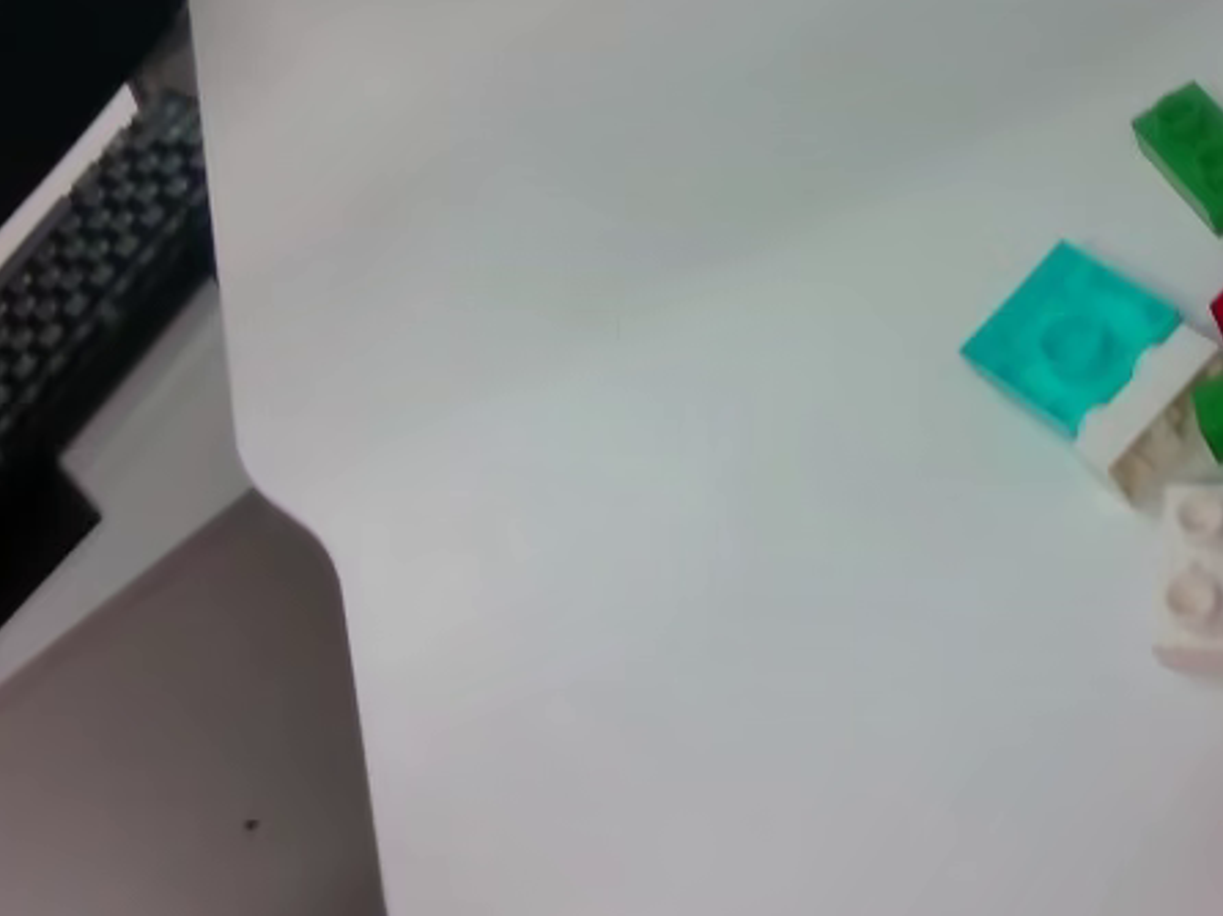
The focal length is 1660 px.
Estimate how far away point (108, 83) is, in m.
0.776
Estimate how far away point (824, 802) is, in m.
0.312
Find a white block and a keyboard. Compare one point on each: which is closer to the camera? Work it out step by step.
White block: at (1199, 621), depth ≈ 28.5 cm
Keyboard: at (116, 261), depth ≈ 83.2 cm
Depths: 28.5 < 83.2
Closer to the camera: white block
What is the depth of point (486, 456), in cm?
39.9
